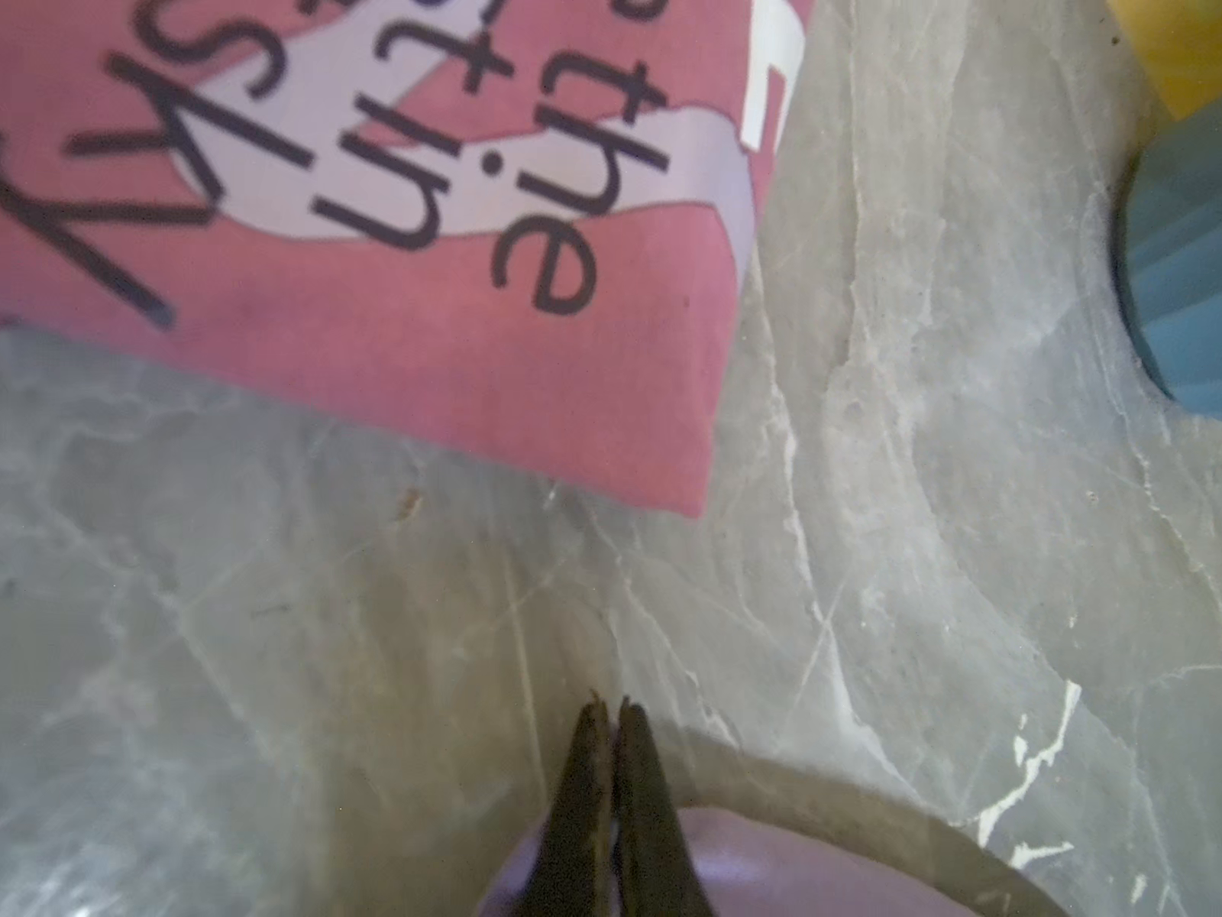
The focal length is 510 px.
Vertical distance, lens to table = 3.9 in.
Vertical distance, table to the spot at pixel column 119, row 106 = 1.3 in.
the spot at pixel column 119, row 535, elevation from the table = 0.0 in.
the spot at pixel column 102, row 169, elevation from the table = 1.4 in.
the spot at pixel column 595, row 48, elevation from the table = 1.4 in.
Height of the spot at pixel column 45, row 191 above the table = 1.4 in.
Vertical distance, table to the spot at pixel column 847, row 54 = 0.0 in.
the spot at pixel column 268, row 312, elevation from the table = 1.4 in.
